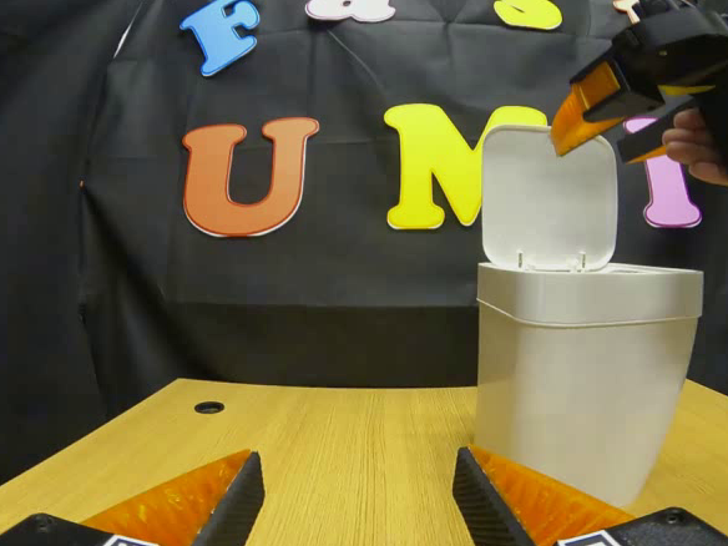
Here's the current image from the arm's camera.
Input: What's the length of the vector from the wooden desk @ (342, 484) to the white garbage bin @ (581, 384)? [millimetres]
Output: Somewhere around 276 millimetres.
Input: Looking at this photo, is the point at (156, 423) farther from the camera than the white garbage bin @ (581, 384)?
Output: yes
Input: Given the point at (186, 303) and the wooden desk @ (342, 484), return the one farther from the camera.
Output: The point at (186, 303), it's more distant.
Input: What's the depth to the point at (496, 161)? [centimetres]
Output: 41.5 centimetres.
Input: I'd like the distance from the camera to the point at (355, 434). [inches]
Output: It's 19.9 inches away.
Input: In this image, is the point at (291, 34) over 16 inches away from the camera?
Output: yes
